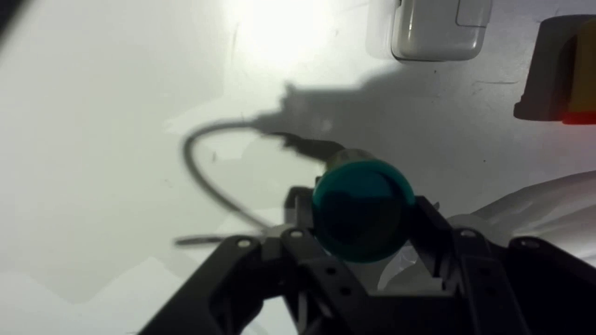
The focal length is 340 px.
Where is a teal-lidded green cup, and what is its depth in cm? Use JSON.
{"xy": [363, 194], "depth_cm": 16.2}
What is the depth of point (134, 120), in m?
0.239
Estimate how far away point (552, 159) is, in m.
0.226
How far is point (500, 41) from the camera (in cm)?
20.7
